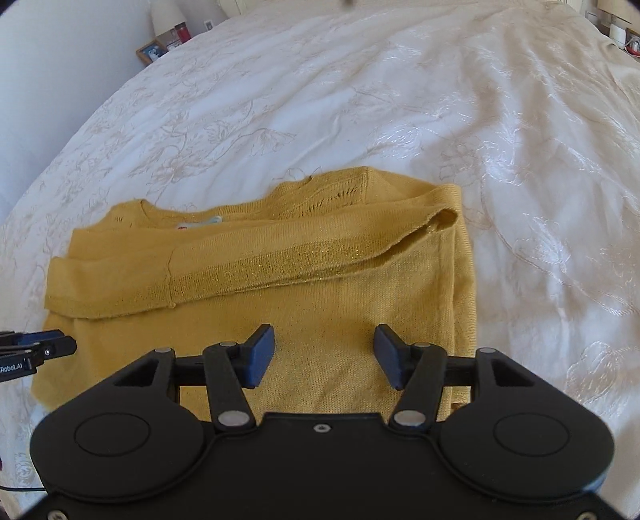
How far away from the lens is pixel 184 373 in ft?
0.284

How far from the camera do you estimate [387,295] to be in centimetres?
17.0

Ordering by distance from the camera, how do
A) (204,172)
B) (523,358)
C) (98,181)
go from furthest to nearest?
(98,181) → (204,172) → (523,358)

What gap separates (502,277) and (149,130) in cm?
54.3

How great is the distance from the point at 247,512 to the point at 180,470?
0.015 m

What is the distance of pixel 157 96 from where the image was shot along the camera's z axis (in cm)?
52.2

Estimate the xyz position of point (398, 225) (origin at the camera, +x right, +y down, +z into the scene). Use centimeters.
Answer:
(4.3, -2.3, 17.0)

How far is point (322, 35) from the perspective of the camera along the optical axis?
506mm

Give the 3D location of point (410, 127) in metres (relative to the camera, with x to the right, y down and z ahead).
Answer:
(0.080, -0.129, 0.254)

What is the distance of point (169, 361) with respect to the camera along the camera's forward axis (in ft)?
0.265

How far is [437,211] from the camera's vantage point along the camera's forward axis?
16.7cm

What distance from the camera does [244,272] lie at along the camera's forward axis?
18.7 centimetres

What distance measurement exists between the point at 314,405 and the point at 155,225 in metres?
0.234

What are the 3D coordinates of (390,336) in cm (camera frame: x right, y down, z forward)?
(2.6, 2.9, 11.7)

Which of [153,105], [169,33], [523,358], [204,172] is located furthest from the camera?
[169,33]

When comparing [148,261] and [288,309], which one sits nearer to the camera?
[288,309]

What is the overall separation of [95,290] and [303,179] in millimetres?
227

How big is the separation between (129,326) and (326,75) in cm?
39.8

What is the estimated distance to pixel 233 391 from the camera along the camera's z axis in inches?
2.66

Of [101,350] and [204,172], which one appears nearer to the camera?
[101,350]

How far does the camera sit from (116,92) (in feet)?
2.091

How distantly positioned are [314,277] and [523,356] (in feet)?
0.440
